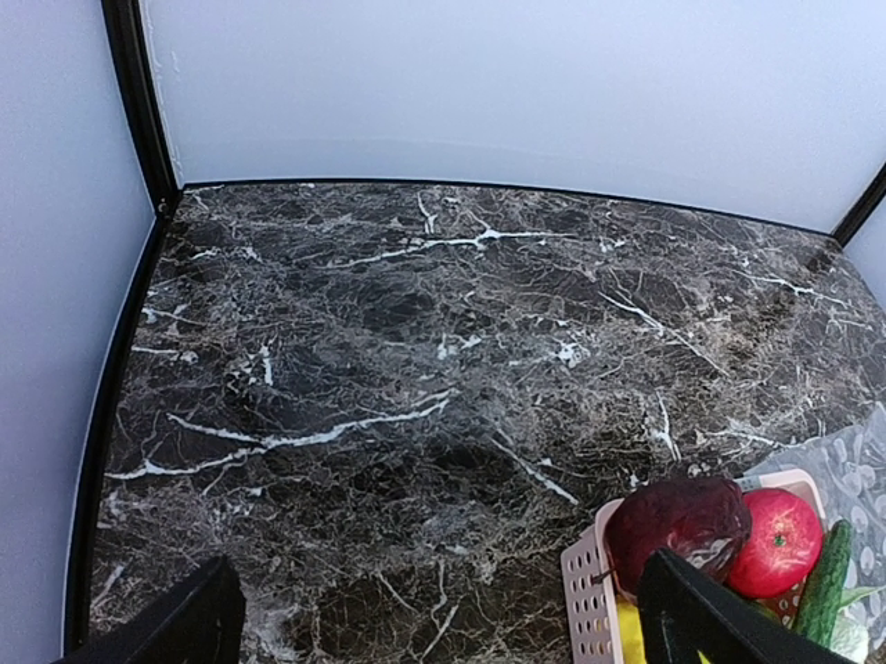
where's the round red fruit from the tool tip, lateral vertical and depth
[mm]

208 mm right, 121 mm down, 78 mm forward

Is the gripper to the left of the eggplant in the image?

Yes

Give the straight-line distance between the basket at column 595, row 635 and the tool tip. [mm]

Approximately 215 mm

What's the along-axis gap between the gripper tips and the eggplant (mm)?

Approximately 82 mm

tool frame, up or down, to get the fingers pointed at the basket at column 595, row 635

Down

